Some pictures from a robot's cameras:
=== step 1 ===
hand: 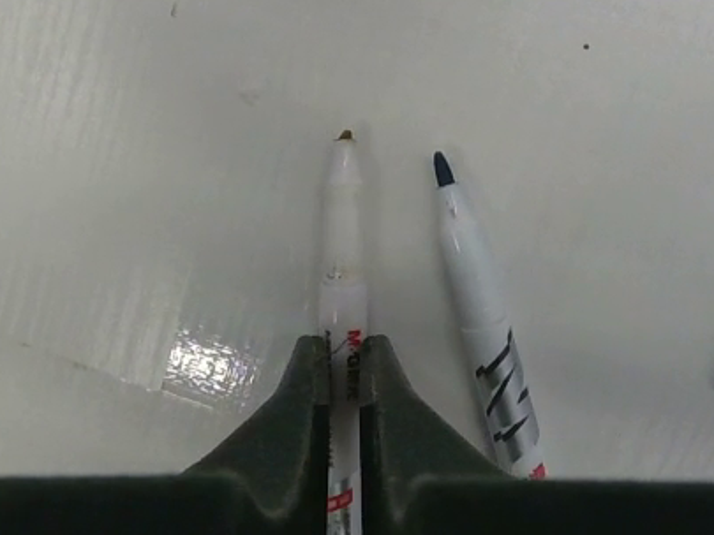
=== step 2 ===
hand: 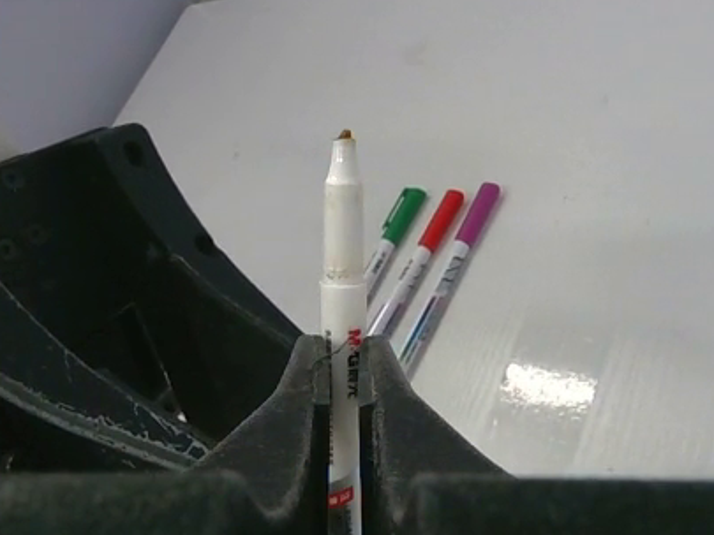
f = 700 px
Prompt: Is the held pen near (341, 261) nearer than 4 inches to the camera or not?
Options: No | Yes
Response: No

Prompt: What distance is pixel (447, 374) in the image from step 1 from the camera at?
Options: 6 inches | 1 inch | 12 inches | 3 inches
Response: 6 inches

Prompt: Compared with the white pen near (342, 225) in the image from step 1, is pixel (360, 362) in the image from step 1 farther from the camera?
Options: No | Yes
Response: No

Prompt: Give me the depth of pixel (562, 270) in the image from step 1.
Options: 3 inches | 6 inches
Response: 6 inches

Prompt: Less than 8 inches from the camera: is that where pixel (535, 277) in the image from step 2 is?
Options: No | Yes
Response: No

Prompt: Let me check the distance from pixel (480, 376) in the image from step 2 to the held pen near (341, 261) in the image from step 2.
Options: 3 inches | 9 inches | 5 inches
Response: 9 inches

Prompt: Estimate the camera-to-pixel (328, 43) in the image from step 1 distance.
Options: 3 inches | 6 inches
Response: 6 inches

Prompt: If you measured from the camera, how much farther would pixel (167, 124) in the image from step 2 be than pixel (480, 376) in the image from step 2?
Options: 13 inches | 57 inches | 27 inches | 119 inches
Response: 13 inches

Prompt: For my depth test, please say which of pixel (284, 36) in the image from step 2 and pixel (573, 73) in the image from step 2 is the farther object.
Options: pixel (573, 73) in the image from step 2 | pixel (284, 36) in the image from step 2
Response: pixel (284, 36) in the image from step 2

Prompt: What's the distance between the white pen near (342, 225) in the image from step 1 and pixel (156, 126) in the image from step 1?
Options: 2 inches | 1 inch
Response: 2 inches

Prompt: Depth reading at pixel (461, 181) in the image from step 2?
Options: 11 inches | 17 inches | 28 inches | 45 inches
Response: 17 inches

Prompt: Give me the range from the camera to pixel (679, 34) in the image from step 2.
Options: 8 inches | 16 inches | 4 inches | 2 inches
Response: 16 inches

